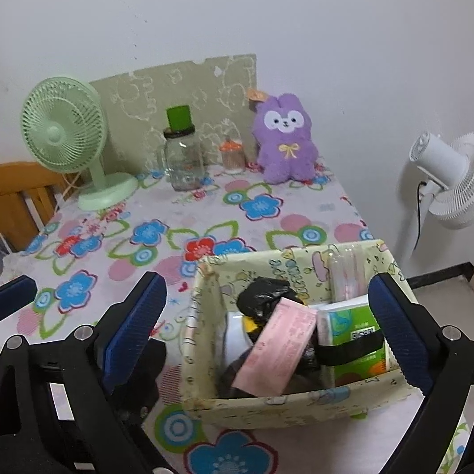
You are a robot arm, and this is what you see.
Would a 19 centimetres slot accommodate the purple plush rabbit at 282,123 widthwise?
Yes.
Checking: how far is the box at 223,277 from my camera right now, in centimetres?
27.6 centimetres.
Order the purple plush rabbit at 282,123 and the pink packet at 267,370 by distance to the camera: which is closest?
The pink packet.
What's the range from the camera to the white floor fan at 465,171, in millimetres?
577 millimetres.
